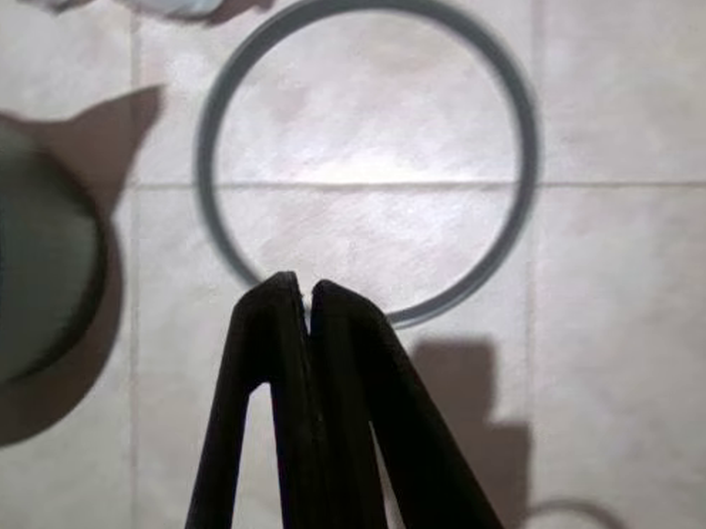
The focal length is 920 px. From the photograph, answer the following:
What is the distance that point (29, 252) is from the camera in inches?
20.81

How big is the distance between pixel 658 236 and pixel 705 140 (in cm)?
7.4

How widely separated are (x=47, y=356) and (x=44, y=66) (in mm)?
236

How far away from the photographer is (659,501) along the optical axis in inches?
27.37

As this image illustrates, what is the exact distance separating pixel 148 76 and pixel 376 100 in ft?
0.584

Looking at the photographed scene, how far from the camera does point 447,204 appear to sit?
2.303ft

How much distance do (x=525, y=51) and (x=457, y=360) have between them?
230mm

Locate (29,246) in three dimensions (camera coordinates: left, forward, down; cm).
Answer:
(19.2, 52.8, -1.1)

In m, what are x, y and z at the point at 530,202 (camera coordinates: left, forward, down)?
(-0.127, 0.700, -0.044)

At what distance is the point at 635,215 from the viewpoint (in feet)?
2.284

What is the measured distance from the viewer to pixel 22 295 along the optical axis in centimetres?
51.9

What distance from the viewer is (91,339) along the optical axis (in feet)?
2.354

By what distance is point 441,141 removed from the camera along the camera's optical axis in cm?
70.3

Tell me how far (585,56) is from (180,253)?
331 millimetres

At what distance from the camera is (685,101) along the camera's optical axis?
693 mm

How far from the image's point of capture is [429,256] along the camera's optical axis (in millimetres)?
702

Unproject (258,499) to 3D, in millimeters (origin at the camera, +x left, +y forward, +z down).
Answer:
(73, 693, 182)

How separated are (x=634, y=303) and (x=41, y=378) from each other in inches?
18.12
